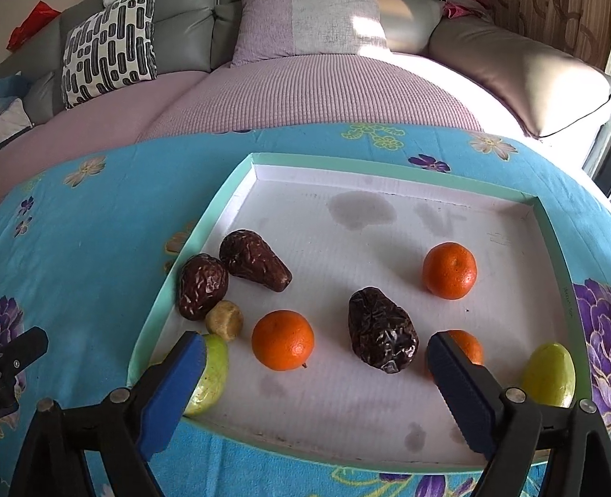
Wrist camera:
The spot at x=290, y=291 vs the shallow green-rimmed tray @ x=410, y=200: is the first one farther from the camera? Write 1 for yes and 0 for no.
0

So how far away from us is the spot at x=397, y=261 in this picture, in inches? Number only.
8.4

Estimate the camera's range to the spot at x=407, y=378. Report lengths in inches. Number only.
6.2

Which sits closer to the camera, the spot at x=385, y=441 or the spot at x=185, y=197, in this frame?
spot at x=385, y=441

Give the depth of the spot at x=537, y=322 relative to the camera. Report lengths in inches. Number only.
6.6

depth from camera for the spot at x=141, y=373
Report lengths in inches. Number only.
5.8

Please give distance of the spot at x=141, y=373 from the spot at x=537, y=322. Report lengths in inches. Number only.
11.0

